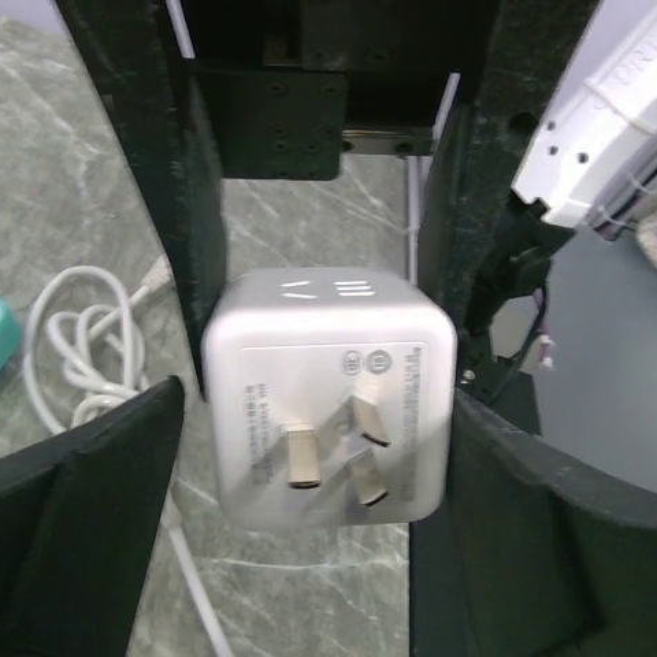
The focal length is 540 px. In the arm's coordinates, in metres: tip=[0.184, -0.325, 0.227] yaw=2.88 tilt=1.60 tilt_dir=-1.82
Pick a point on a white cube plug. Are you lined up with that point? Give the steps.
White cube plug: at (329, 362)
Going straight down, the gripper lands at: (308, 395)
Gap right in the picture ≈ -0.004 m
Gap up in the picture ≈ -0.013 m (measured in the arm's xy plane; from this camera angle, the point appears above the landing spot)
Picture right, in the arm's axes = (cos(yaw), sin(yaw)) = (cos(2.88), sin(2.88)) = (-0.966, 0.259)
Picture up, in the arm's axes = (-sin(yaw), cos(yaw)) = (-0.259, -0.966)
Move = gap right × picture right + gap up × picture up = -0.004 × (-0.966, 0.259) + (-0.013) × (-0.259, -0.966) = (0.007, 0.012) m
New position = tip + move = (0.184, -0.325) + (0.007, 0.012) = (0.191, -0.313) m
Length of the move = √(0.007² + 0.012²) = 0.014 m
Lined up (within 0.02 m)? 0.014 < 0.02, so yes
